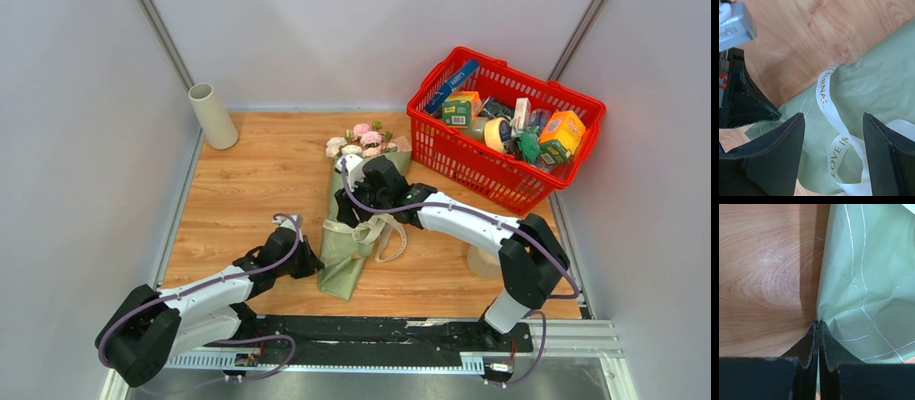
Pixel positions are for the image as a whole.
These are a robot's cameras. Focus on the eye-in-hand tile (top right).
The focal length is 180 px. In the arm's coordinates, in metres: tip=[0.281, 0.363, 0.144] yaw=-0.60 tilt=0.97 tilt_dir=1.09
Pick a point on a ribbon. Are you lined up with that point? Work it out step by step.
Ribbon: at (823, 95)
Going straight down, the gripper lands at: (838, 116)
Gap right in the picture: about -0.019 m
Gap up in the picture: about 0.024 m
Picture right, in the arm's axes = (cos(yaw), sin(yaw)) = (cos(-0.60), sin(-0.60)) = (0.825, -0.565)
Picture up, in the arm's axes = (-sin(yaw), cos(yaw)) = (0.565, 0.825)
Move = gap right * picture right + gap up * picture up = -0.019 * (0.825, -0.565) + 0.024 * (0.565, 0.825) = (-0.002, 0.031) m
New position = tip + move = (0.281, 0.363) + (-0.002, 0.031) = (0.279, 0.394) m
Length of the move = sqrt((-0.002)^2 + 0.031^2) = 0.031 m
Lined up (within 0.02 m)? 0.031 >= 0.02, so no
